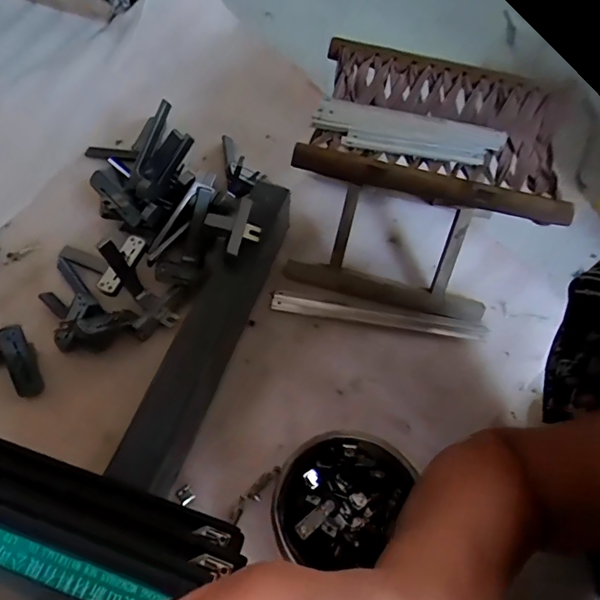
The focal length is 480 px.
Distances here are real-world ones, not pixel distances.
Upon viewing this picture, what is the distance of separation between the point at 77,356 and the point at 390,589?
640 mm

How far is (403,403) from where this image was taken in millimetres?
670

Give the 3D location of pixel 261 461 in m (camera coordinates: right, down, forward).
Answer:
(-0.052, 0.216, 0.634)

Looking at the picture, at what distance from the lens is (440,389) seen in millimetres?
700

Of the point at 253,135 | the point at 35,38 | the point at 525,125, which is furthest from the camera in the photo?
the point at 35,38

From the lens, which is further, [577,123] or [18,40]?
[18,40]

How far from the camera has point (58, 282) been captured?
29.79 inches

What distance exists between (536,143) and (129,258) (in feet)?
1.92

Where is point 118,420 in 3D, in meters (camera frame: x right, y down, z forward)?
(-0.245, 0.162, 0.641)

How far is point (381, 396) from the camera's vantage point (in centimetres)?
66.7

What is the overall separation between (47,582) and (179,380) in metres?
0.37

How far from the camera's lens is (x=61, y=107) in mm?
1065

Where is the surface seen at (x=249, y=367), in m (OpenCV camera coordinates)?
(-0.075, 0.101, 0.709)

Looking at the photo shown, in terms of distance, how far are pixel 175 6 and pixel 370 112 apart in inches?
24.24

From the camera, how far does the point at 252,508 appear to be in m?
0.60

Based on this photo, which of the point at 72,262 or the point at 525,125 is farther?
the point at 72,262

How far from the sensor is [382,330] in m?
0.73

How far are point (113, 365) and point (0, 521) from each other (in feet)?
1.18

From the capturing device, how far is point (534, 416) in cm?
70.0

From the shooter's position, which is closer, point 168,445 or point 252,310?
point 168,445

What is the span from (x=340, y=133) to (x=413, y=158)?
0.300 feet

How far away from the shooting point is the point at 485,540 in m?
0.24

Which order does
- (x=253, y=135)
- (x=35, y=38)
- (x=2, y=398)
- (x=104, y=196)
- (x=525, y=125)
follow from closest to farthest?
(x=525, y=125) < (x=2, y=398) < (x=104, y=196) < (x=253, y=135) < (x=35, y=38)
